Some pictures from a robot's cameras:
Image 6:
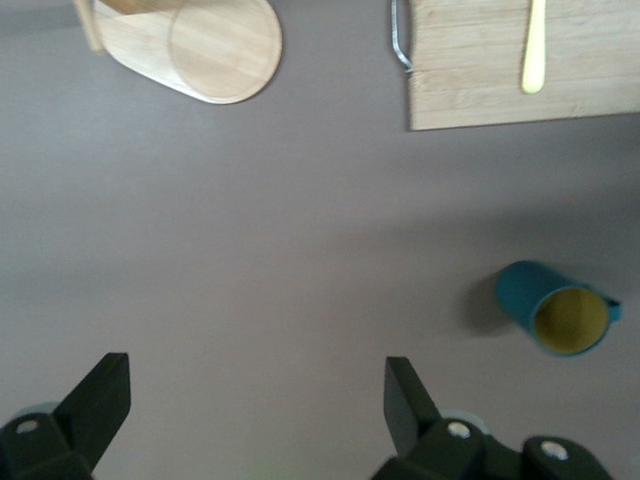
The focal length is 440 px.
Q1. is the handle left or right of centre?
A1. right

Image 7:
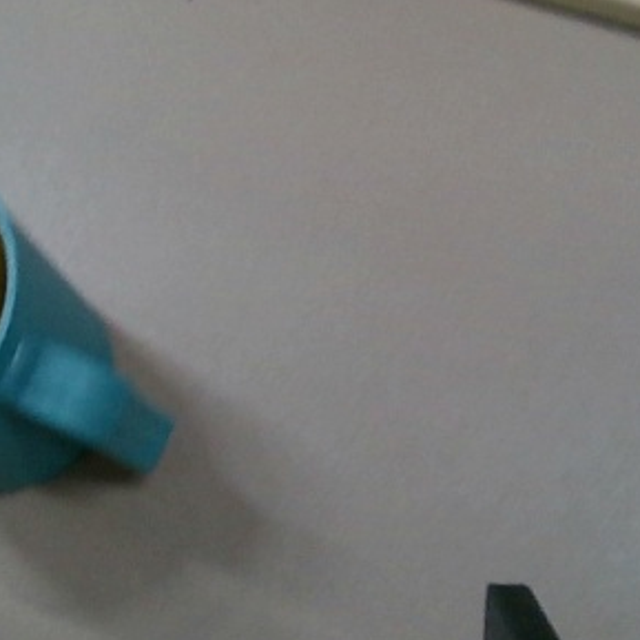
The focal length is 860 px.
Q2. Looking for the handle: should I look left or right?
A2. left

